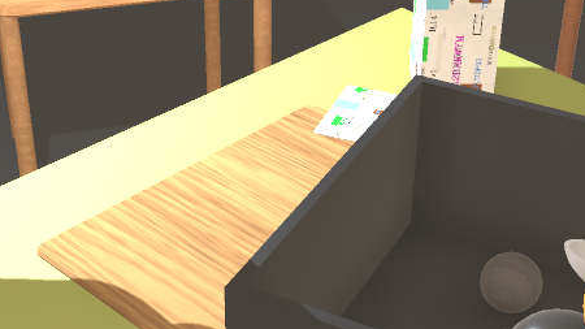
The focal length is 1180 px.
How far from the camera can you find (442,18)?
0.94 metres

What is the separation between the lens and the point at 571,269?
2.667 ft

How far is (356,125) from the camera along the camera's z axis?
0.98 metres

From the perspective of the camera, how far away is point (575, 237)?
798 millimetres

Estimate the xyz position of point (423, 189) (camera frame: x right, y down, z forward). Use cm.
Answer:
(9.3, 1.8, 83.8)

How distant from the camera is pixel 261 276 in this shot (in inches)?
24.83

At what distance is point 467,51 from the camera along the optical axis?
3.142ft

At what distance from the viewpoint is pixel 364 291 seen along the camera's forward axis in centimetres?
79.1

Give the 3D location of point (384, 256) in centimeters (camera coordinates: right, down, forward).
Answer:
(6.4, 6.4, 82.2)

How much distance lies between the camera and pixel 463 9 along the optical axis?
938 millimetres

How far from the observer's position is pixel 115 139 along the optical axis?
95.7cm
